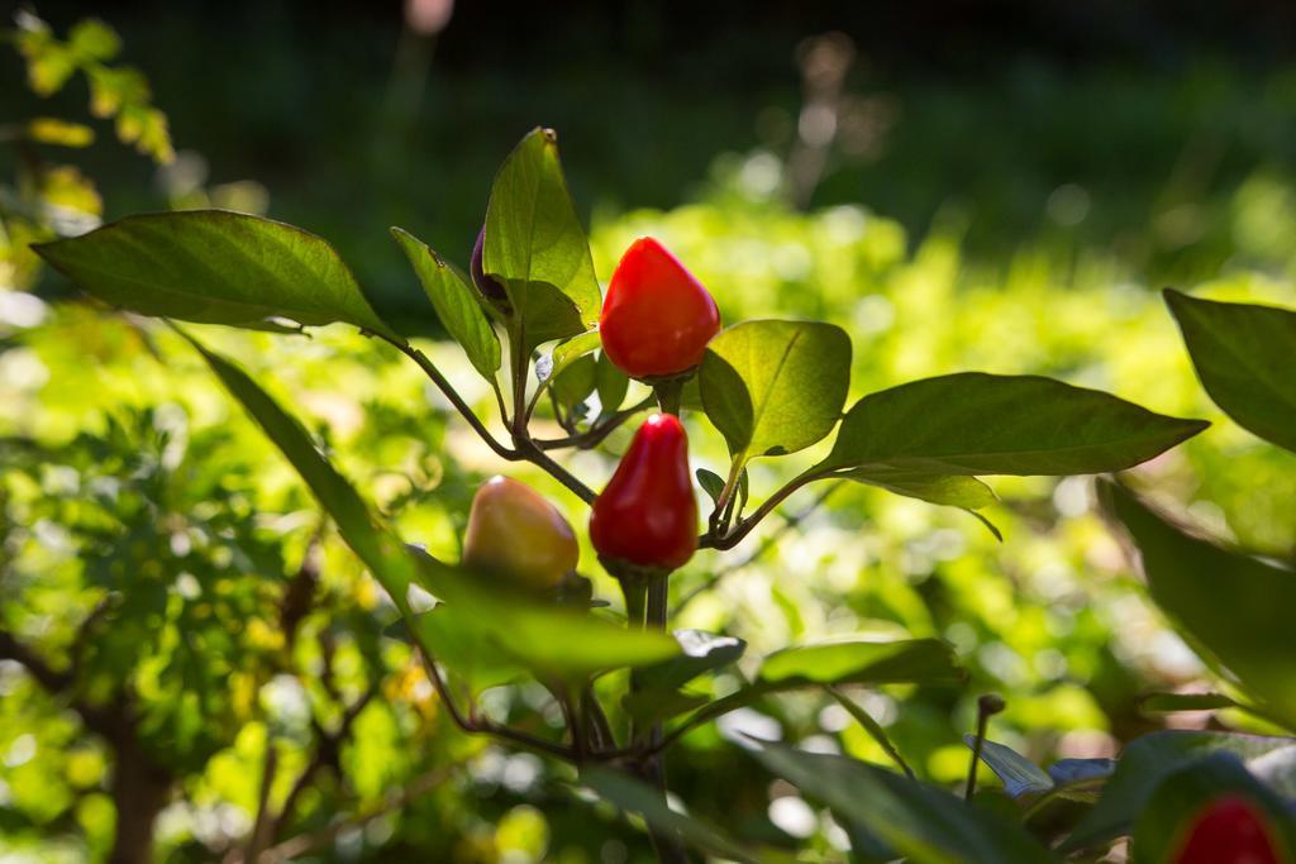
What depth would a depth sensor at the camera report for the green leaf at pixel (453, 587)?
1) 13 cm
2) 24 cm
2
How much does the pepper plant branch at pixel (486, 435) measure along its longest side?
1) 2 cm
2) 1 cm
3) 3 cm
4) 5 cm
4
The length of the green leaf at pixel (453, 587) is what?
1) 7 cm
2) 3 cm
1
